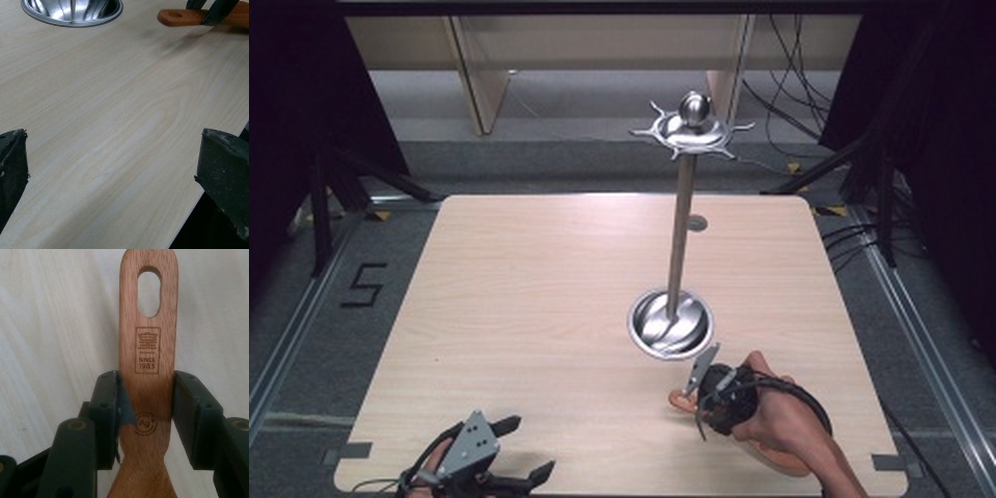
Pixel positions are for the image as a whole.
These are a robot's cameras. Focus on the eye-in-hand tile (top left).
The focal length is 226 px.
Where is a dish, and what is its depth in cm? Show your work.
Position in the image: (72, 10)
Opposite edges: (27, 14), (119, 14)
Span in pixels = 119 - 27 = 92 px
Physical span ~ 12.6 cm
Distance = focal length * physical span / span in pixels = 226 * 12.6 / 92 = 31.0 cm
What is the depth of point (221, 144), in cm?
8.1
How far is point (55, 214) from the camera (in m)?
0.14
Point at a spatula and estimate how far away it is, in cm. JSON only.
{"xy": [247, 17], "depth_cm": 30.3}
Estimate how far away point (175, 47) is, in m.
0.28
